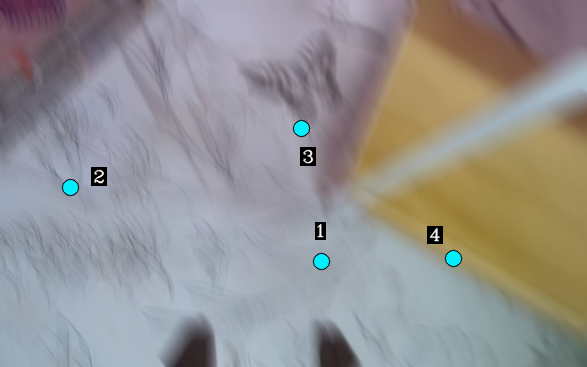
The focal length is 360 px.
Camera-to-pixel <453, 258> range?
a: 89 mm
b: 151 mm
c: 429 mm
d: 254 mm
d: 254 mm

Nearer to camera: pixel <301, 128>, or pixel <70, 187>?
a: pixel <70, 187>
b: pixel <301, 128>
a: pixel <70, 187>

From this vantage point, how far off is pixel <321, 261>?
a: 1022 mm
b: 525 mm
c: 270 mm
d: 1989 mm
c: 270 mm

